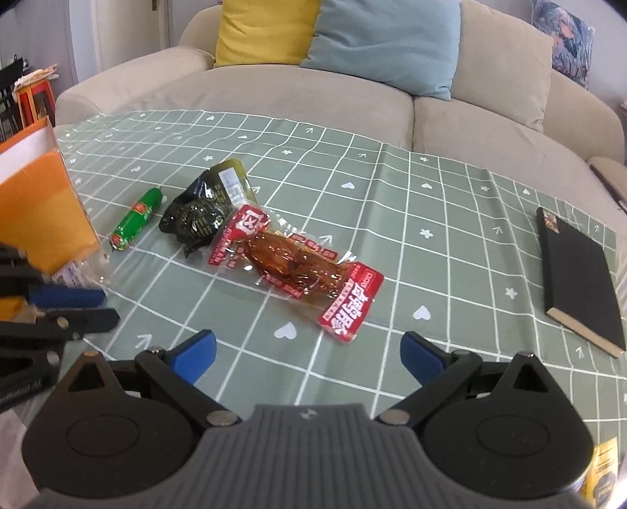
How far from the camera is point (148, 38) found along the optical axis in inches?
69.43

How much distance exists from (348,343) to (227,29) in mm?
1072

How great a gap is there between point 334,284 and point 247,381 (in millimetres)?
90

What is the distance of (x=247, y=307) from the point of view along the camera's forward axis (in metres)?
0.211

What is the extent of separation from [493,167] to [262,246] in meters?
0.422

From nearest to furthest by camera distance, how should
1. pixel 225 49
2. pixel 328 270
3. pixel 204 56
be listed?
1. pixel 328 270
2. pixel 225 49
3. pixel 204 56

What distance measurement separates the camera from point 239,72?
68.6cm

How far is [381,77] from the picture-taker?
66.0 cm

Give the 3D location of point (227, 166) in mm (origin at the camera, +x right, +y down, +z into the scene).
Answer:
(-75, -88, 250)

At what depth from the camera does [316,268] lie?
0.703ft

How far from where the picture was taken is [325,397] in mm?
170

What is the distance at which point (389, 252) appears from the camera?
259mm

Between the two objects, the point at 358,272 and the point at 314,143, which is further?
the point at 314,143

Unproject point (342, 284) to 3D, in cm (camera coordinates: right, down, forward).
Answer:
(2.4, 1.5, 21.2)

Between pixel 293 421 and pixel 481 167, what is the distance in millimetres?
490

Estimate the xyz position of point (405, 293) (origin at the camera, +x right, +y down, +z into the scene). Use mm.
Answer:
(77, 24, 229)

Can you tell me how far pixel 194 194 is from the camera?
0.246 m

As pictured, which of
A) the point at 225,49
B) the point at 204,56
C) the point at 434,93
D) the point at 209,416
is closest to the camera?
the point at 209,416

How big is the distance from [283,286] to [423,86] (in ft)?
2.345

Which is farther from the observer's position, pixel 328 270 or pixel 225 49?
pixel 225 49

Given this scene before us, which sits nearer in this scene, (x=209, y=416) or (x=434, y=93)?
(x=209, y=416)

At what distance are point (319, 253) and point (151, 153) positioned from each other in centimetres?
32.5

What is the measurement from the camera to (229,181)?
256mm
